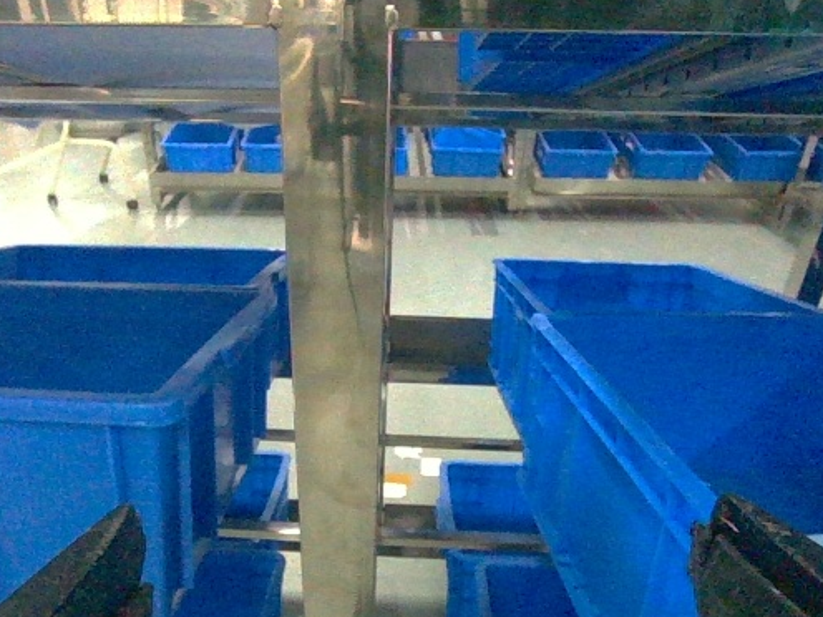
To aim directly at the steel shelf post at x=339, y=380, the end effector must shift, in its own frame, down.
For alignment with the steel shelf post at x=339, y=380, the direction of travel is left.
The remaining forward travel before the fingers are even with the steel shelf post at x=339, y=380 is 6.5 inches.
